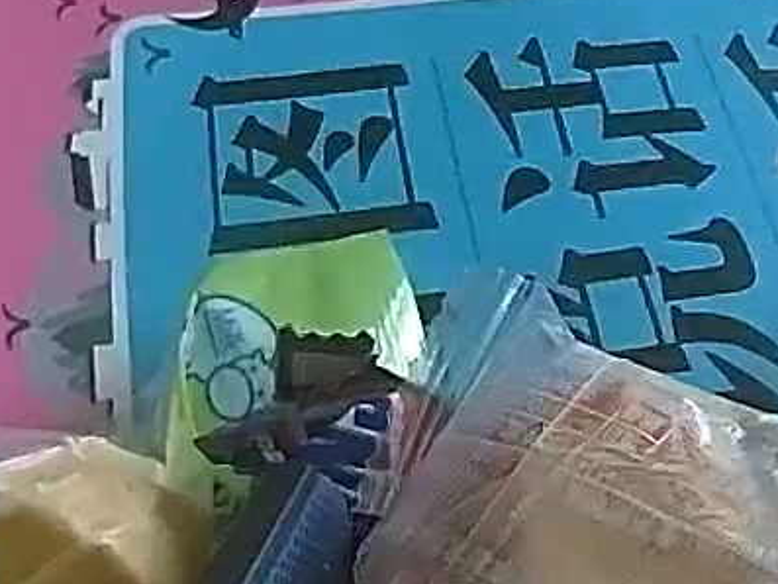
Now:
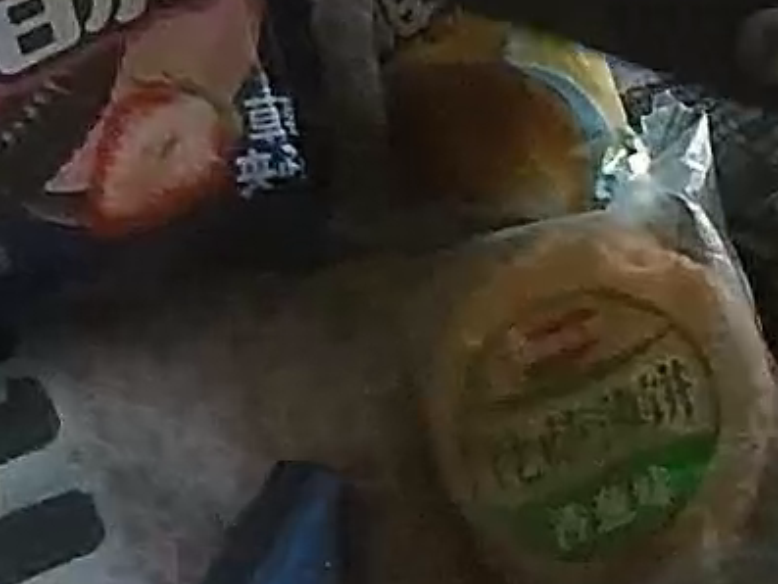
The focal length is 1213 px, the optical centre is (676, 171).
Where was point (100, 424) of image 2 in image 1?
out of view
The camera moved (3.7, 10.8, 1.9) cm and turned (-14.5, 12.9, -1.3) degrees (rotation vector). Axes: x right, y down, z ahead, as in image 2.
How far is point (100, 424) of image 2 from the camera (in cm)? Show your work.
Match in image 1: out of view, so can't triangulate
Depth by eye ≈ 10.8 cm
